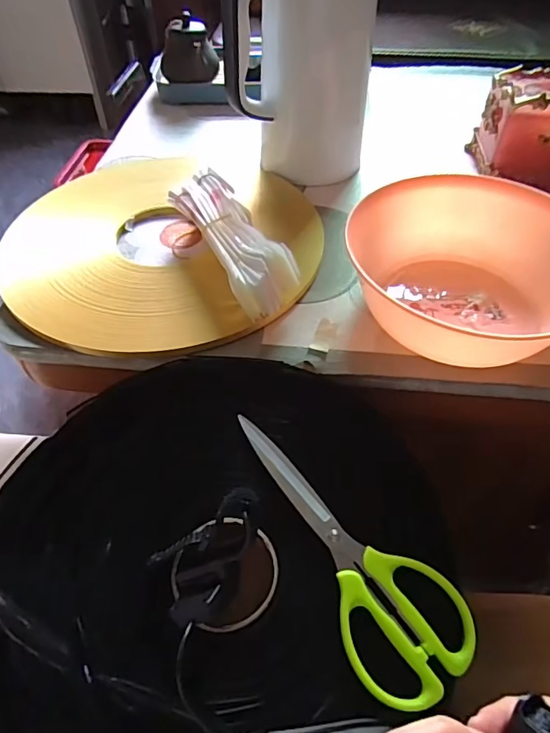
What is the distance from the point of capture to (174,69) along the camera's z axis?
2.779 feet

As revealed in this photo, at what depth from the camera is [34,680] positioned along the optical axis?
337 mm

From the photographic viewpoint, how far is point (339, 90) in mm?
623

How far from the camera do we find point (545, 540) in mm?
666

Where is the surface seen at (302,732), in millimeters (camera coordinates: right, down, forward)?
(19, 255, 337)

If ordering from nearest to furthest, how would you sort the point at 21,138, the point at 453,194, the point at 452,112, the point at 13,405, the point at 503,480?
1. the point at 453,194
2. the point at 503,480
3. the point at 452,112
4. the point at 13,405
5. the point at 21,138

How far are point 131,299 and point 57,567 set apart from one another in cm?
27.0

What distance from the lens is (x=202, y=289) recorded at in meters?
0.523

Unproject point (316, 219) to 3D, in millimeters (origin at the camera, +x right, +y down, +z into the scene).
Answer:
(52, -185, 611)

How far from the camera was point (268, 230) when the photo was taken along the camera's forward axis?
0.590 m

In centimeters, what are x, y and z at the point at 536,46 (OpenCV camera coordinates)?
(75.3, -92.3, 139.8)

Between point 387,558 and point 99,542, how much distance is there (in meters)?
0.228

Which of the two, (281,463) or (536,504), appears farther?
(536,504)

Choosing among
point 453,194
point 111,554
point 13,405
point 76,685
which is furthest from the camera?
point 13,405

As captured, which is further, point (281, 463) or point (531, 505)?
point (531, 505)

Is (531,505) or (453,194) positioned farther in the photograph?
(531,505)

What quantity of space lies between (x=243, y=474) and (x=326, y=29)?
524 millimetres

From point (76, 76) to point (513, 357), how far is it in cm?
207.9

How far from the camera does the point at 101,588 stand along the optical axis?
1.220ft

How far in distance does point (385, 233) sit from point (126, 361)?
317 millimetres

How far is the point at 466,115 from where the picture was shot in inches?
32.53

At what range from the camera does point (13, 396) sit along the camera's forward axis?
45.46 inches

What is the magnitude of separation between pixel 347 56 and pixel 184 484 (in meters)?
0.544
